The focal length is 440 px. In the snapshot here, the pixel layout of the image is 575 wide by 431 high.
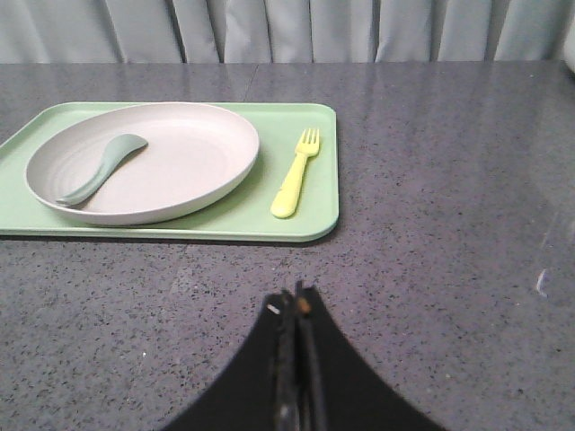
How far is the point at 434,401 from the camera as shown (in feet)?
0.83

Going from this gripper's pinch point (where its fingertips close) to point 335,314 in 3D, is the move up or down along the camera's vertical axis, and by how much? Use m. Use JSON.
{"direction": "down", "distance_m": 0.044}

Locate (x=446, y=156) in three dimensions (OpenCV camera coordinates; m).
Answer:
(0.173, -0.052, 0.475)

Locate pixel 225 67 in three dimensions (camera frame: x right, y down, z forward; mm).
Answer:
(-97, -226, 731)

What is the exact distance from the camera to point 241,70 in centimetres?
71.6

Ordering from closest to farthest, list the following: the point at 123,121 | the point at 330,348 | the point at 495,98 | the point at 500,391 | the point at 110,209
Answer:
1. the point at 330,348
2. the point at 500,391
3. the point at 110,209
4. the point at 123,121
5. the point at 495,98

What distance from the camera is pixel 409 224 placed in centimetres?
38.3

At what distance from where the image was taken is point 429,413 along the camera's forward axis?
249 millimetres

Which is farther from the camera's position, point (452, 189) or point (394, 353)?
point (452, 189)

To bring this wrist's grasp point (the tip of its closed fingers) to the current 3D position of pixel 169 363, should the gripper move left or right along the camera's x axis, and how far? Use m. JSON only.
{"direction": "left", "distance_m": 0.076}

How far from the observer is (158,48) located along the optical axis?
2.484 feet

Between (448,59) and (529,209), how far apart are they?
0.43 meters

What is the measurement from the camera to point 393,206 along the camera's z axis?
405mm

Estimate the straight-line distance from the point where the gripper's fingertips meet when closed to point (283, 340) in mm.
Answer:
29

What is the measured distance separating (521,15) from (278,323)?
756mm

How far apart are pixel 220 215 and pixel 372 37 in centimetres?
48.2

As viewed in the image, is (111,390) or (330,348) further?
(111,390)

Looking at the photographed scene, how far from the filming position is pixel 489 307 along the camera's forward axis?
1.010 ft

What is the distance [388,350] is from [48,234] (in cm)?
29.0

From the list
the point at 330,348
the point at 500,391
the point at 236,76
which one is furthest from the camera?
the point at 236,76

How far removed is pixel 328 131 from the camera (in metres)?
0.52

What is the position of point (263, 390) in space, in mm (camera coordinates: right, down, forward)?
(-3, 30, 71)

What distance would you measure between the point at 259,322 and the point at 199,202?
28.8cm

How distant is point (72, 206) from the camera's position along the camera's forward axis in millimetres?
405

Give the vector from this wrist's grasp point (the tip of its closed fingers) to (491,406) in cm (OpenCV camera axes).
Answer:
(11.4, 8.1, 13.5)

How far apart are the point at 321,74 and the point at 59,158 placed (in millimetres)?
403

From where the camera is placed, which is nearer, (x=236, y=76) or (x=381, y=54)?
(x=236, y=76)
